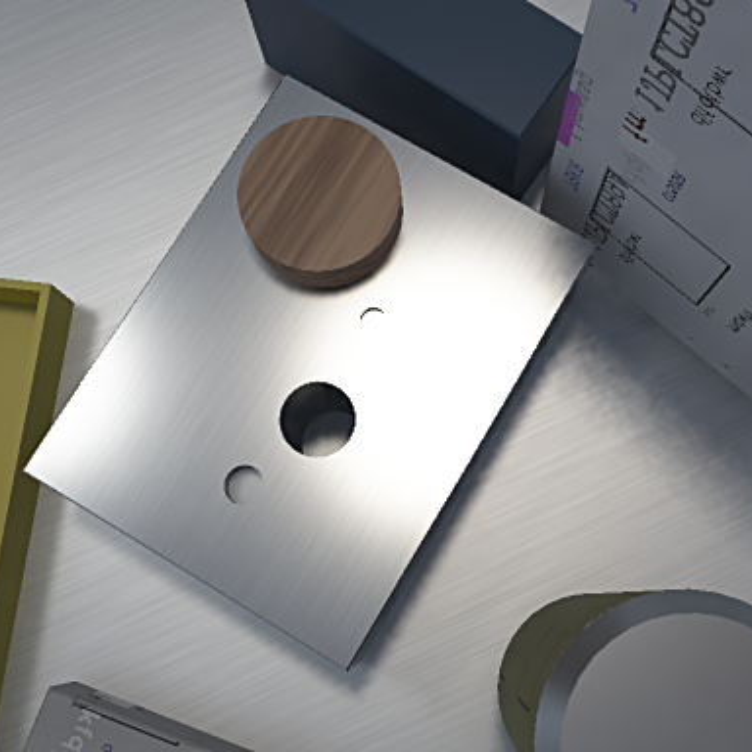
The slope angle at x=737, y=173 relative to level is 90°.
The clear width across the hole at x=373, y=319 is 0.007 metres.
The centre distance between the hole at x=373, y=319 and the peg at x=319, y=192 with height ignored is 0.032 metres.
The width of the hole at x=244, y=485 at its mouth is 0.010 metres.
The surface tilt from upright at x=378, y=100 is 0°.
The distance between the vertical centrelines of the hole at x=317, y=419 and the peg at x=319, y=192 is 0.056 metres.
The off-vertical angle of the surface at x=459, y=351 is 90°.
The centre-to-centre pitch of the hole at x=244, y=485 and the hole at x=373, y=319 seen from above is 0.054 metres.
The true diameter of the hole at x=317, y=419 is 0.020 metres.
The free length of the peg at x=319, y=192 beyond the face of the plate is 0.015 metres.
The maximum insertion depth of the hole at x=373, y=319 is 0.003 metres.
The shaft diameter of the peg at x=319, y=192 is 0.042 metres.
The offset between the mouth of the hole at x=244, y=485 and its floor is 0.006 metres.
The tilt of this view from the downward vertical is 12°.
